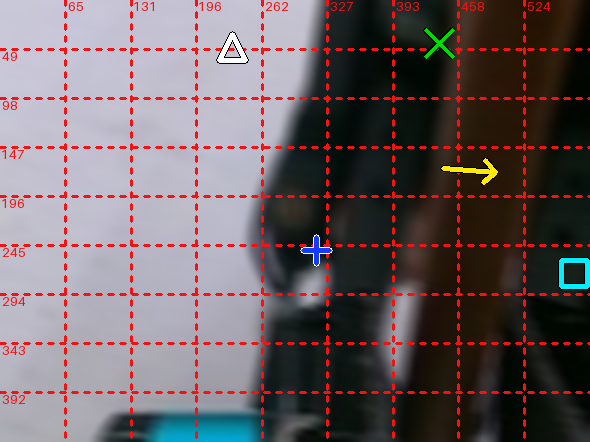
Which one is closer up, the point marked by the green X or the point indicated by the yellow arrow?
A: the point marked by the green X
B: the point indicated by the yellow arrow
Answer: B
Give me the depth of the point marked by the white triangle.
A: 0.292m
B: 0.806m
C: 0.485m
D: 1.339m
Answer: C
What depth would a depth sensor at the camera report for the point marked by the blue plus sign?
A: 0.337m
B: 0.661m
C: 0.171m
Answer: C
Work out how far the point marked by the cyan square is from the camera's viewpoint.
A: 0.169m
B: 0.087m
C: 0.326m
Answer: A
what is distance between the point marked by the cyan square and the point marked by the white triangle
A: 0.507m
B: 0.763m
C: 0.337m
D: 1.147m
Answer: C
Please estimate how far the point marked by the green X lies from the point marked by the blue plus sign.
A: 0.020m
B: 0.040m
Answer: B
